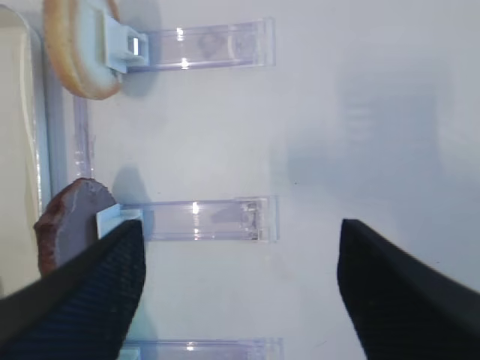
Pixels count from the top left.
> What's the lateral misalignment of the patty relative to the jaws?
11.6 cm left
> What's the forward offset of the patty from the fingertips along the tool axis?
approx. 11.8 cm
